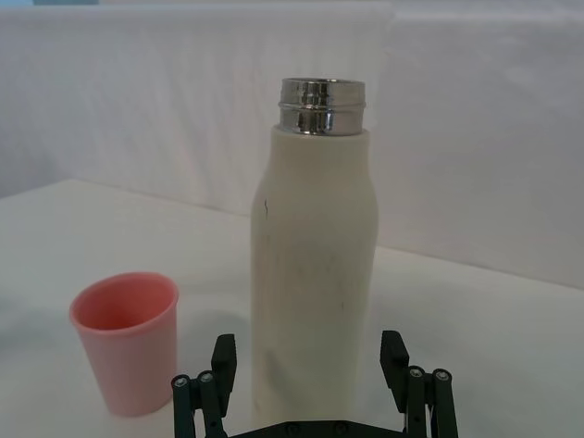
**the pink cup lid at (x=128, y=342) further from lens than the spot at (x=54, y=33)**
no

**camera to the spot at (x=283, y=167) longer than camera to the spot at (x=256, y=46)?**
no

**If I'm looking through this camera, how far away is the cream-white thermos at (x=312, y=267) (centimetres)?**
17.1 cm

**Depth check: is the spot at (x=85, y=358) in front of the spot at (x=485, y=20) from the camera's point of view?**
yes

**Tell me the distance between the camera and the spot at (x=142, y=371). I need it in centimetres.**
23.6 cm

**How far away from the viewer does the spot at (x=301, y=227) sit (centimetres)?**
16.5 cm

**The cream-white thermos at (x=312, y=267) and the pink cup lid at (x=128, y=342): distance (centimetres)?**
13.1 cm

